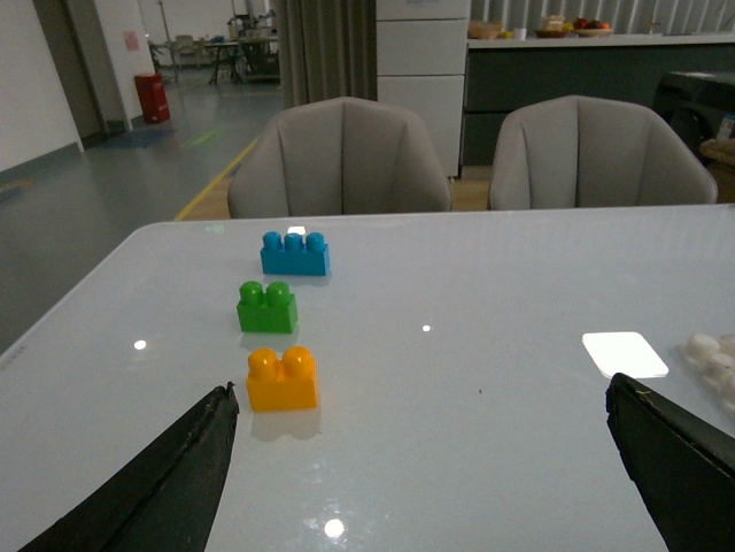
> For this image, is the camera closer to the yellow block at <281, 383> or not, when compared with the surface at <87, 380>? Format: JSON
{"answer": true}
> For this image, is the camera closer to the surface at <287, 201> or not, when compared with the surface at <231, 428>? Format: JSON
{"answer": false}
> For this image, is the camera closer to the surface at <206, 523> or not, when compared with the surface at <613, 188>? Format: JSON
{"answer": true}
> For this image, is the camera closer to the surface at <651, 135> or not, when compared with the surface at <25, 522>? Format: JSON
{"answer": false}
